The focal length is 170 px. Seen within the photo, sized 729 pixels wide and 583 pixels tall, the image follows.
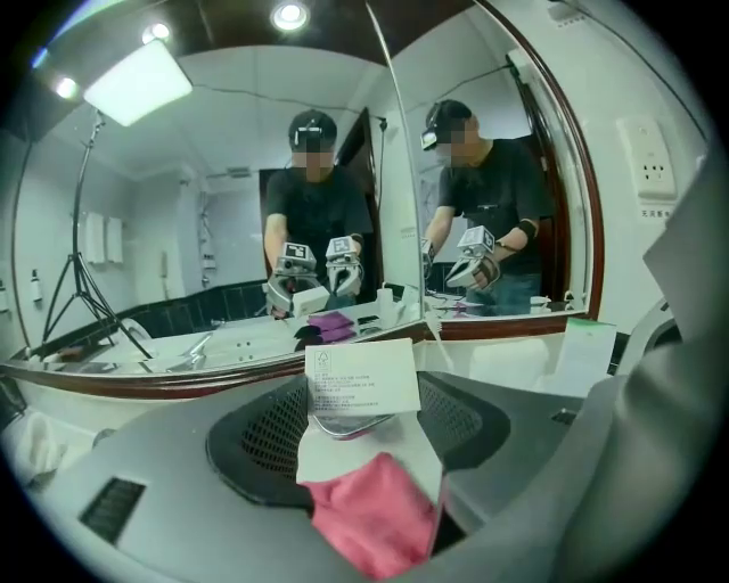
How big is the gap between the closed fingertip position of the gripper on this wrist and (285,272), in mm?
320

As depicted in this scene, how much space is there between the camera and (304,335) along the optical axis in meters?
0.505

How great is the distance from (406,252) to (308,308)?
0.557 m

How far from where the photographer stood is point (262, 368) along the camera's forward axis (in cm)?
18.1

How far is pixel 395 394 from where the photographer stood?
85 mm

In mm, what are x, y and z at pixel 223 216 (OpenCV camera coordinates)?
(-1636, -845, 1641)

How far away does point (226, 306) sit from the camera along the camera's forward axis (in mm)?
1917

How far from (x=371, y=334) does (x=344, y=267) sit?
30.3cm

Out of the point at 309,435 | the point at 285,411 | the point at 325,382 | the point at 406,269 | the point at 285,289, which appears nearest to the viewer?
the point at 285,411

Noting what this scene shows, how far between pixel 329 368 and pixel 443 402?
6.2cm

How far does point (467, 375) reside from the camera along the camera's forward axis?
0.227 m

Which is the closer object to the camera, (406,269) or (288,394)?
(288,394)

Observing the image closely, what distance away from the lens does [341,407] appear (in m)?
0.085

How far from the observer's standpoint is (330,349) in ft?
0.316

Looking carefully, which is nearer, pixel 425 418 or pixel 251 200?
pixel 425 418

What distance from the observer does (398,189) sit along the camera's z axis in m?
0.697

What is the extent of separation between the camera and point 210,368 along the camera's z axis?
160 millimetres

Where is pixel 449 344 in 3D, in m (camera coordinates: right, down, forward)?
(0.145, 0.094, 0.257)

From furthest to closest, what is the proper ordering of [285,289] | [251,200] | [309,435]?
[251,200] > [285,289] > [309,435]

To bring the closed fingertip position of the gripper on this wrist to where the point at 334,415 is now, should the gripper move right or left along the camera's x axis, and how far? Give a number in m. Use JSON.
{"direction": "left", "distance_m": 0.023}

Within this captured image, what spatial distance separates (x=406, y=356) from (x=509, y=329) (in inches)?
10.14

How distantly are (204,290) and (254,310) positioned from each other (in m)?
0.703

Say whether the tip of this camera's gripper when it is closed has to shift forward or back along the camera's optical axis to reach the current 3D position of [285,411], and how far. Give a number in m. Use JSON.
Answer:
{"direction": "back", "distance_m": 0.047}

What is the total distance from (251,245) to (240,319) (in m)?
1.007

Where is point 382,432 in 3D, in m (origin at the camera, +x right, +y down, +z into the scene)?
(0.031, 0.211, 0.205)

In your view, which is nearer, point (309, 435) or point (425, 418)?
point (425, 418)

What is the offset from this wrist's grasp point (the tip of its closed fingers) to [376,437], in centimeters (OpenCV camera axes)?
(1.4, 16.0, 8.7)
